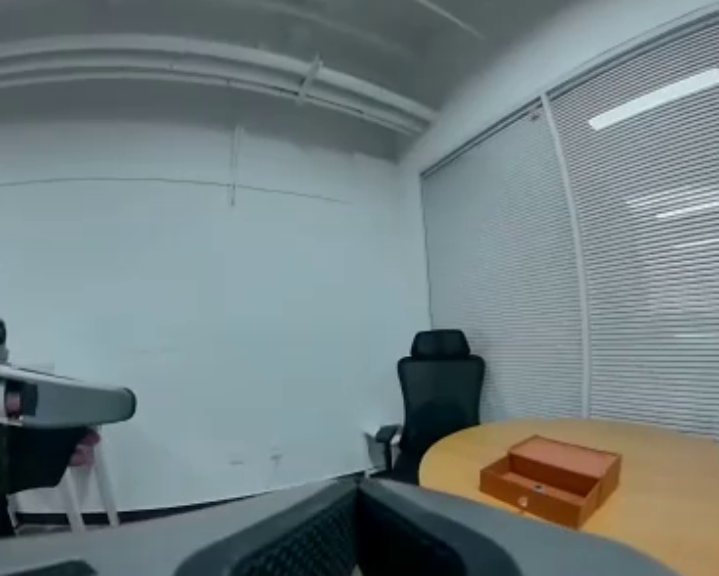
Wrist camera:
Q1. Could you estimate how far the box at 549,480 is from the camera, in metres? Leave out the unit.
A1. 0.52

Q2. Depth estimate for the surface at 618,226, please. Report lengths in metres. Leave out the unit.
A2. 1.07

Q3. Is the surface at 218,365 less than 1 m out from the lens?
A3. No.

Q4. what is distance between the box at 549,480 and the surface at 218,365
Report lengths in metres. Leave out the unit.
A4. 1.82

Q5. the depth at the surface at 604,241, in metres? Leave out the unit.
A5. 1.13

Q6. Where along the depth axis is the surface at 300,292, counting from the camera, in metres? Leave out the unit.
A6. 2.06

